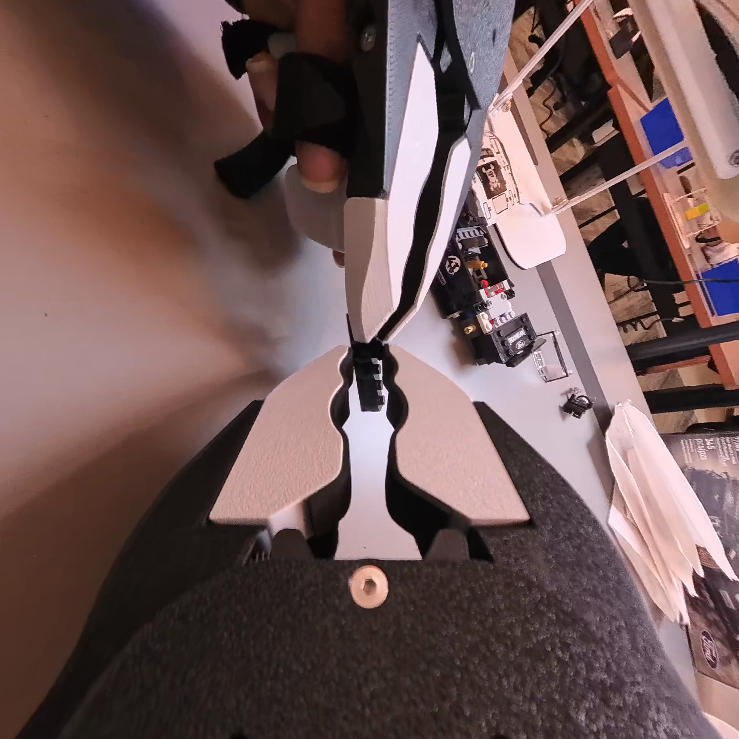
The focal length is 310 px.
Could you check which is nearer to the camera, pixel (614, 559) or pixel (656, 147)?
Pixel (614, 559).
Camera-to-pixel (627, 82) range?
1.253 metres.
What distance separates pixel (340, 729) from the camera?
0.037 metres.
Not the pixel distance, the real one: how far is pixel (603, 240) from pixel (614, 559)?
2.297 metres.
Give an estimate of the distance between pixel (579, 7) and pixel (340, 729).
0.452 metres.
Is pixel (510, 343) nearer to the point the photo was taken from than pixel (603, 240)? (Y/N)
Y.
